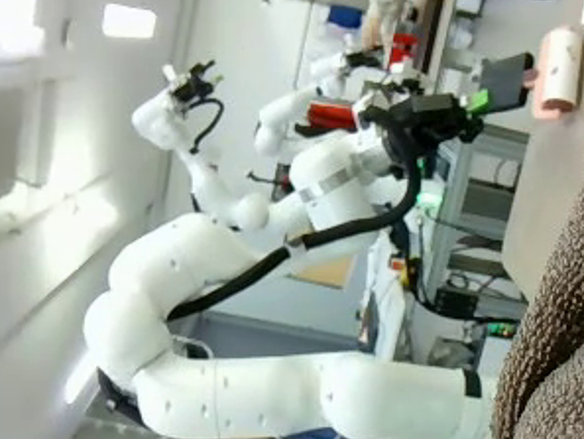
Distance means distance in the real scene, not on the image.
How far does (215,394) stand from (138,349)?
0.380ft

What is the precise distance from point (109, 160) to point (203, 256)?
3.648 metres

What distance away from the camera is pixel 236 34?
556.4 cm

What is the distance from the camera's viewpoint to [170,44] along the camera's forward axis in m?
5.308

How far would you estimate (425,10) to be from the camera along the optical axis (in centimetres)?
227.6

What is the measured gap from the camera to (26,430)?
3.641 m

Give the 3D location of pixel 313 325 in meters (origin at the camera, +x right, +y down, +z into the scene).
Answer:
(0.168, 0.854, 5.759)

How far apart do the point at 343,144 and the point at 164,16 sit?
4275 millimetres

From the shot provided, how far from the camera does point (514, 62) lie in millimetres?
942

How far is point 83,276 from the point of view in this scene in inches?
171.27

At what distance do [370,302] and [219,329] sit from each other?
3067 mm

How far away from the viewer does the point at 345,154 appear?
3.573 feet

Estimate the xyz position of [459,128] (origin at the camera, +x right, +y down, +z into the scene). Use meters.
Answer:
(0.235, -0.132, 0.998)

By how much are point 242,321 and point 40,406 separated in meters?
2.288

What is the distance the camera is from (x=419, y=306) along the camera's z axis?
2.458 m

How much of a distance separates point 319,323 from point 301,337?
0.607 feet

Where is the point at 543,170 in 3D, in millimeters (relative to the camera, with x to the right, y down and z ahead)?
(340, -71, 935)

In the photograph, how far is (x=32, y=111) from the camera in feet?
10.939
